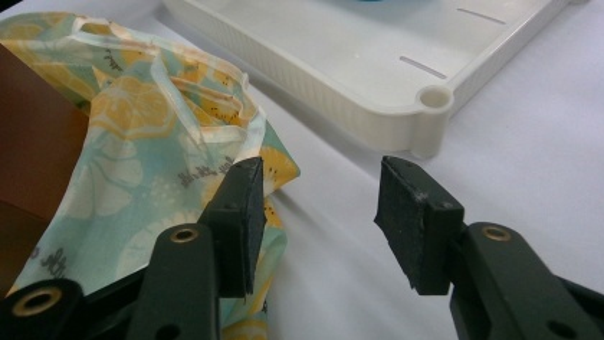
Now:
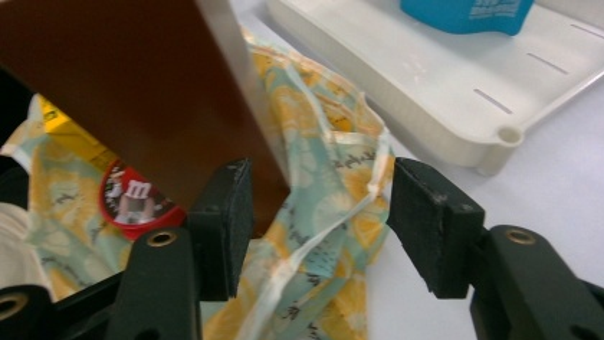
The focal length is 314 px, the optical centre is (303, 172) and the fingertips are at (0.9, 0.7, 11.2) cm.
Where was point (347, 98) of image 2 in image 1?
[236, 88]
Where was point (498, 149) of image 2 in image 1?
[424, 118]
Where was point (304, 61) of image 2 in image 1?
[186, 51]
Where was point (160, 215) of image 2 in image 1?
out of view
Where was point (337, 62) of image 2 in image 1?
[237, 50]
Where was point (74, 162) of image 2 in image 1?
out of view
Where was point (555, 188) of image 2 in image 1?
[511, 160]
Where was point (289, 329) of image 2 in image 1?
out of view
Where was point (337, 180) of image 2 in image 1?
[180, 195]
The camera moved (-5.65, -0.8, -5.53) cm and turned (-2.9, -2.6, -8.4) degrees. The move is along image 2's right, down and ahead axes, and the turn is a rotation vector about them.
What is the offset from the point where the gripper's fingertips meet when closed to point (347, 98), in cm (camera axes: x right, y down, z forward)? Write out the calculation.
Match in image 1: (236, 88)
Lens distortion: small
With the camera's turn undone = (236, 88) rotated by (2.9, 2.6, 8.4) degrees = (264, 64)
Disparity in x = 264 - 347 = -83 px
Pixels from centre = 264 - 303 = -39 px
Depth = (focal length * move right - pixels from centre * move ahead) / disparity = (314 * (-5.65) - (-39) * (-5.53)) / (-83) = (-1774.1 - 215.67) / (-83) = -1989.77 / (-83) = 24.0 cm
Right of the camera = (x - centre x) * depth / focal length = (347 - 303) * 24.0 / 314 = 3.4 cm
Down from the camera = (y - centre y) * depth / focal length = (98 - 172) * 24.0 / 314 = -5.7 cm
From the fingertips = (right, down, depth) - fingertips = (3.4, -5.7, 24.0) - (0.9, 0.7, 11.2) = (2.5, -6.4, 12.8) cm
If I closed now, would that point be between the fingertips? no
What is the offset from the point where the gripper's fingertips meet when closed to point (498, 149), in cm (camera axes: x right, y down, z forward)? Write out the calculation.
Match in image 1: (424, 118)
Lens distortion: small
With the camera's turn undone = (424, 118) rotated by (2.9, 2.6, 8.4) degrees = (450, 120)
Disparity in x = 450 - 498 = -48 px
Pixels from centre = 450 - 303 = 147 px
Depth = (focal length * move right - pixels from centre * move ahead) / disparity = (314 * (-5.65) - 147 * (-5.53)) / (-48) = (-1774.1 - (-812.91)) / (-48) = -961.19 / (-48) = 20.0 cm
Right of the camera = (x - centre x) * depth / focal length = (498 - 303) * 20.0 / 314 = 12.4 cm
Down from the camera = (y - centre y) * depth / focal length = (149 - 172) * 20.0 / 314 = -1.5 cm
From the fingertips = (right, down, depth) - fingertips = (12.4, -1.5, 20.0) - (0.9, 0.7, 11.2) = (11.5, -2.2, 8.8) cm
If I closed now, would that point be between the fingertips? no
